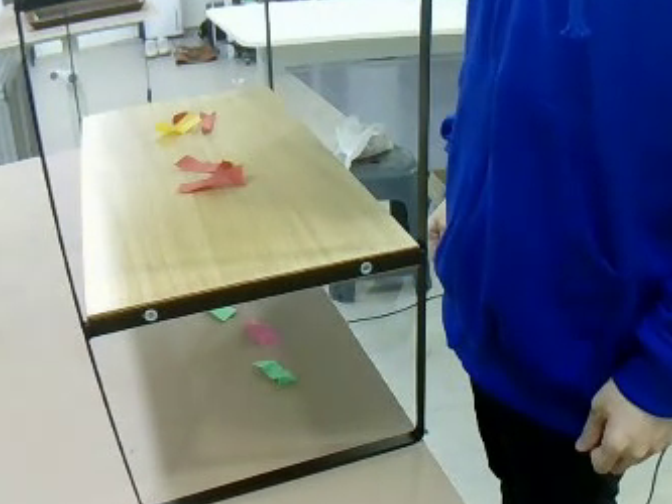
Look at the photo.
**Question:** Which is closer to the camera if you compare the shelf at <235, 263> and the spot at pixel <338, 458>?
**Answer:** The shelf at <235, 263>.

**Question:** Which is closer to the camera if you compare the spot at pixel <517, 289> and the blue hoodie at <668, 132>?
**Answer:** The blue hoodie at <668, 132>.

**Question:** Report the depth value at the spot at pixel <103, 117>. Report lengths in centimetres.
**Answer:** 71.5 centimetres.

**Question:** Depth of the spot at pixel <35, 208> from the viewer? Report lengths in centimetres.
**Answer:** 93.7 centimetres.

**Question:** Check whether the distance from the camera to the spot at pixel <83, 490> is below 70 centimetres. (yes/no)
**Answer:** Yes.

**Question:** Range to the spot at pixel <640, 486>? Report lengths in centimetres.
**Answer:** 150.7 centimetres.

